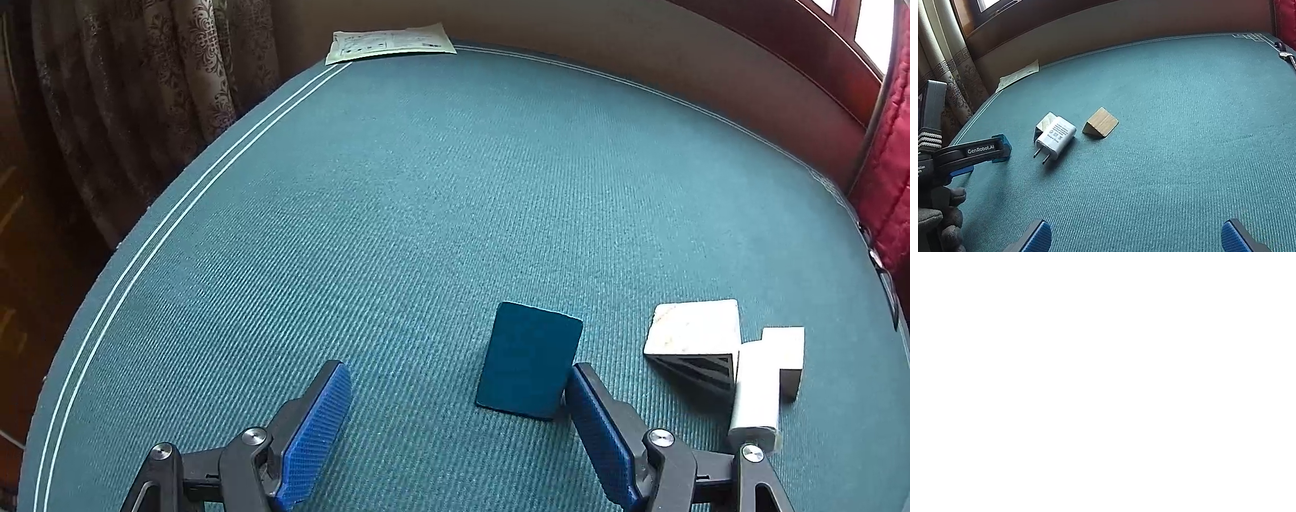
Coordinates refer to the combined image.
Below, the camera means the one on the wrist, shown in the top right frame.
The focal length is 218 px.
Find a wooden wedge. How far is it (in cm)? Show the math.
Pixel: (1101, 124)
Opposite edges: (1089, 136), (1111, 113)
Size in pixels = √((1111 − 1089)² + (136 − 113)²) = 32 px
Physical size ≈ 3.7 cm
Depth = focal length × physical size / size in pixels = 218 × 3.7 / 32 = 25.2 cm
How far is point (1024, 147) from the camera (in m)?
0.272
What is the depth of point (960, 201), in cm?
17.5
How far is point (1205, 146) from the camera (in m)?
0.200
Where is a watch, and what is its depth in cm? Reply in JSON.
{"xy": [1292, 62], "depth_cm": 26.8}
